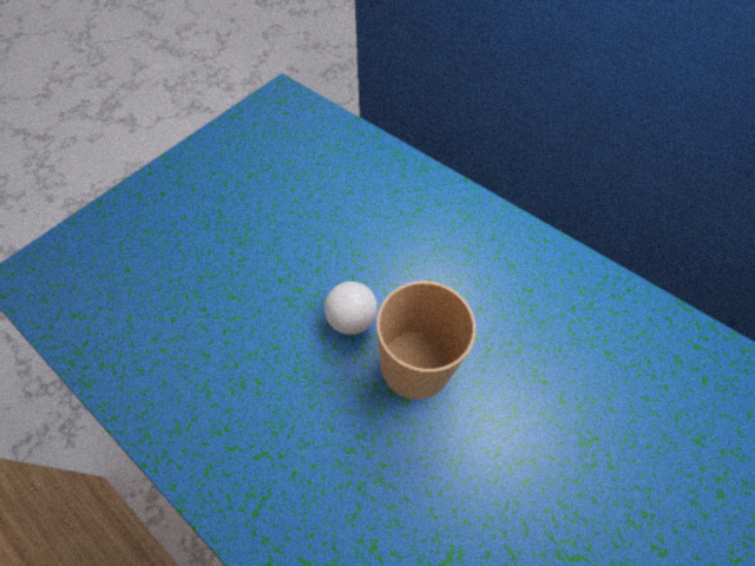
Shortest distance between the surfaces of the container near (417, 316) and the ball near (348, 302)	2 cm
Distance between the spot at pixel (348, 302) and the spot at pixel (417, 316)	8 cm
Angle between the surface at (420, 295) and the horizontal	88°
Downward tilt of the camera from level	61°
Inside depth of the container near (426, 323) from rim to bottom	11 cm
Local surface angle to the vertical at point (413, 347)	90°
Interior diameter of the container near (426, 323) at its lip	9 cm
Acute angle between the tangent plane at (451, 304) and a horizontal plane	88°
